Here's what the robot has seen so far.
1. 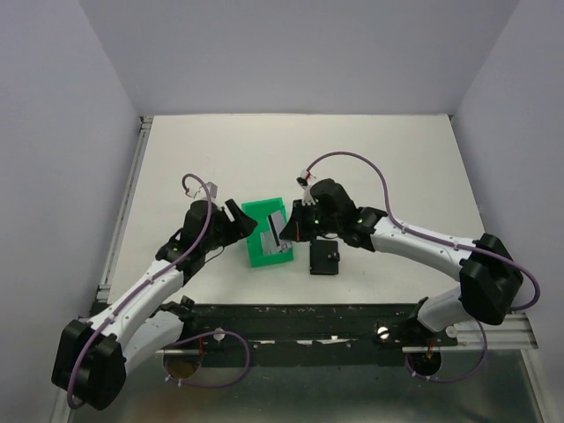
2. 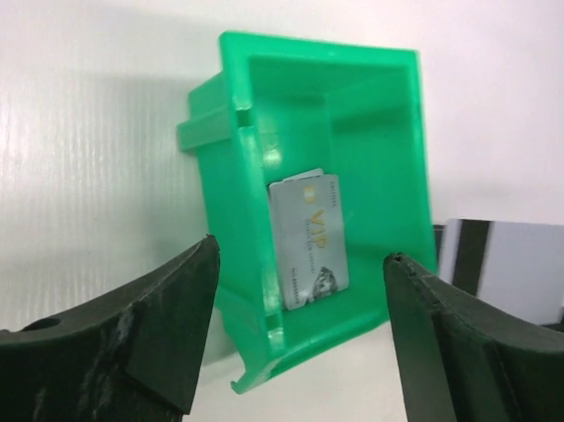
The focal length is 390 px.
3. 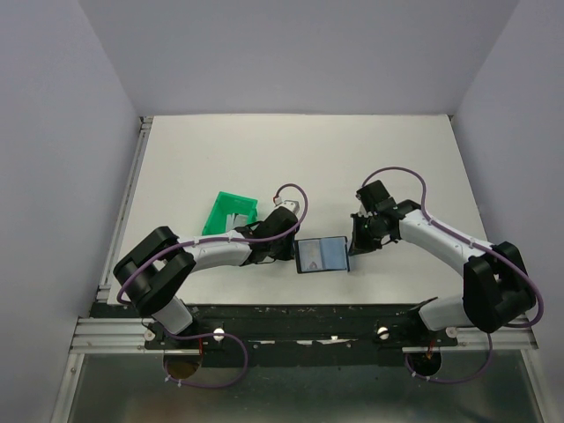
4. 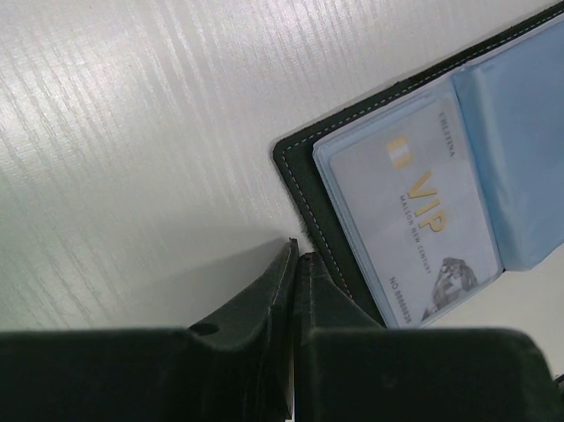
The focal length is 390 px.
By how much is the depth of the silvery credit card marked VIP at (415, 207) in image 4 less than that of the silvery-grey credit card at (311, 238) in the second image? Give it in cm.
12.3 cm
